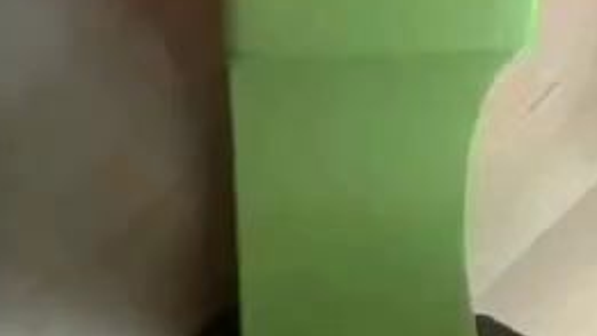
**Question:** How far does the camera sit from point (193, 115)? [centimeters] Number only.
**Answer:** 9.5

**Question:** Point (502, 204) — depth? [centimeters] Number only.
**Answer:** 11.0

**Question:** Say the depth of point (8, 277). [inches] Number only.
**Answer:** 3.7

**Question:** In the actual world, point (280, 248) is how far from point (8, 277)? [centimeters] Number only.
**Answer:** 3.7

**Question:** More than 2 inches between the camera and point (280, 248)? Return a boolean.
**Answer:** true

